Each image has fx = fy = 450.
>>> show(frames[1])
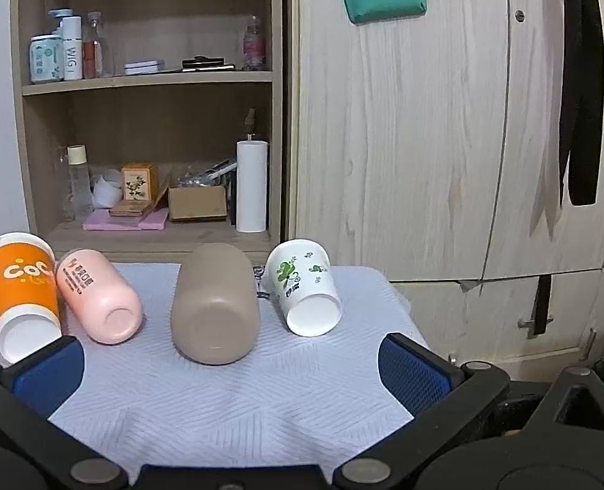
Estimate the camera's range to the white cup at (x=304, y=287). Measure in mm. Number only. 421
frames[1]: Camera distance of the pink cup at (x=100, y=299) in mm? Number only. 371
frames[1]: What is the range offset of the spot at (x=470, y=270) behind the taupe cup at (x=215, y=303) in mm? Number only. 510
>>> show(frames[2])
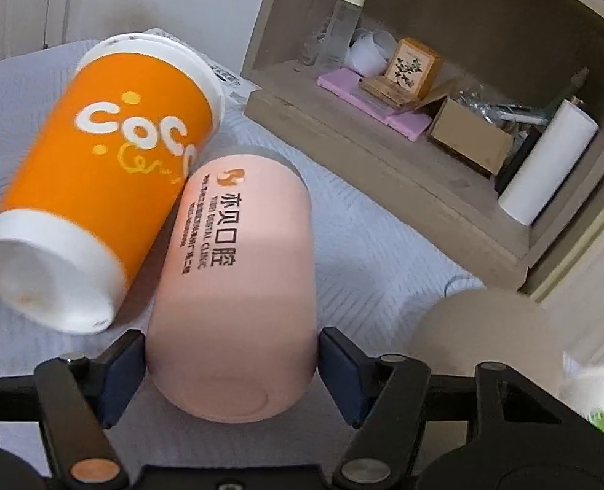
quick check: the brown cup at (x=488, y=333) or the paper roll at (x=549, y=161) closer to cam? brown cup
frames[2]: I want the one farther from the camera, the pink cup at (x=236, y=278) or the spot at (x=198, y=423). spot at (x=198, y=423)
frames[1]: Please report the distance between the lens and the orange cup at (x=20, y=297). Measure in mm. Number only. 337
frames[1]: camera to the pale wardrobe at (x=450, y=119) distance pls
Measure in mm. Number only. 748
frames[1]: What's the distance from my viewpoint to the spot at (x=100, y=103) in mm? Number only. 966
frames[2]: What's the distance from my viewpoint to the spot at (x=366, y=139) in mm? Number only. 606
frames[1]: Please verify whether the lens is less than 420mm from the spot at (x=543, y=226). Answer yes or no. No.
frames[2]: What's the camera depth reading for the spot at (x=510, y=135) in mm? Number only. 611
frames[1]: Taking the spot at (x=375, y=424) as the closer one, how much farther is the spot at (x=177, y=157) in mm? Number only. 724
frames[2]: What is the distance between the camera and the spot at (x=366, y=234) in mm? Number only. 297
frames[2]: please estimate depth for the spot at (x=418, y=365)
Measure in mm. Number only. 97
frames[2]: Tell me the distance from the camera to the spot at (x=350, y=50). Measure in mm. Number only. 721
